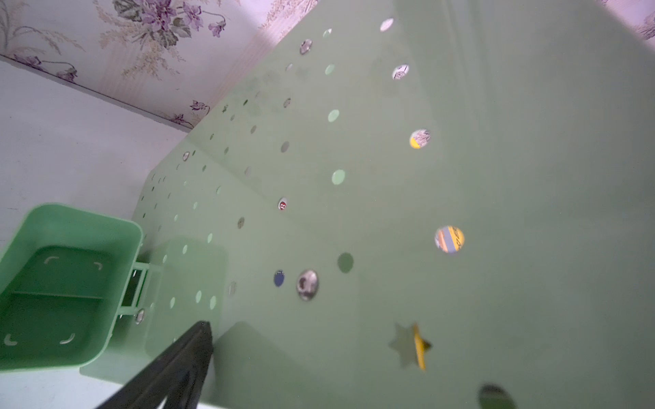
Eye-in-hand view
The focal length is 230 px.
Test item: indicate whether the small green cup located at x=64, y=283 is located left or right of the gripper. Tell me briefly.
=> Left.
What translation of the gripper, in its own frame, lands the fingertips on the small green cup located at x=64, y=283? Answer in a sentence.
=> Move the gripper 23.1 cm to the left, 6.6 cm down and 9.5 cm forward.
